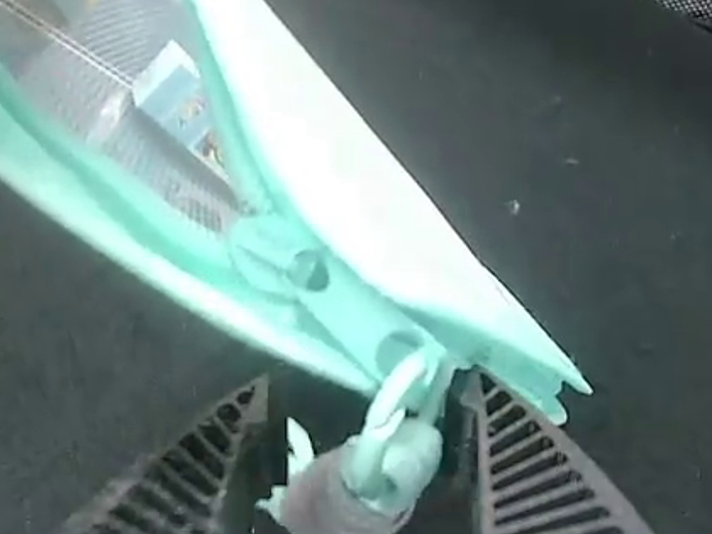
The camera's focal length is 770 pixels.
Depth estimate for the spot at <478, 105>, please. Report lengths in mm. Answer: About 378 millimetres.
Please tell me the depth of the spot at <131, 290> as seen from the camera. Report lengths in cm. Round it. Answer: 29 centimetres or so.
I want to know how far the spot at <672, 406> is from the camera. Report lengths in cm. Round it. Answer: Its depth is about 29 centimetres.
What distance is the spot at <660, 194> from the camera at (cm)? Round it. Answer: 36 centimetres.
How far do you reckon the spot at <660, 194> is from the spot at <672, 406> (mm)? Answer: ~112 millimetres
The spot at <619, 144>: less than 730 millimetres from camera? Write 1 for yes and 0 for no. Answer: 1
